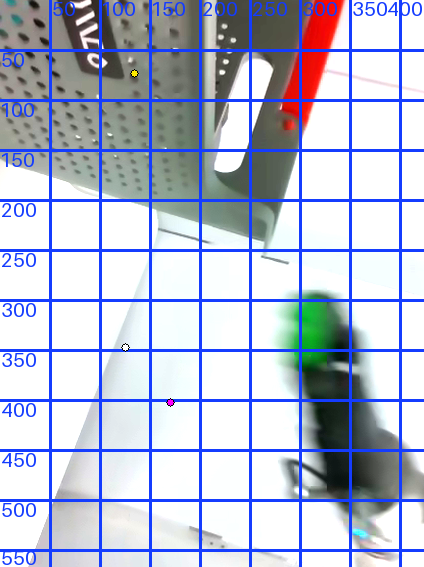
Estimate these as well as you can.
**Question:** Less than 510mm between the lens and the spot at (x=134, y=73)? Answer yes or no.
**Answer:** yes

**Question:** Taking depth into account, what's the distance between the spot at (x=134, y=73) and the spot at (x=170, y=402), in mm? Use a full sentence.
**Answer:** As the crow flies, the spot at (x=134, y=73) to the spot at (x=170, y=402) is 649mm.

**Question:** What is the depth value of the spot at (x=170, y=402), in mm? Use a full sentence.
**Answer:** The camera sees the spot at (x=170, y=402) at a depth of 873mm.

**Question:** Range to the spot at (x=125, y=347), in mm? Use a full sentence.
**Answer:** The z-distance from the camera to the spot at (x=125, y=347) is 904mm.

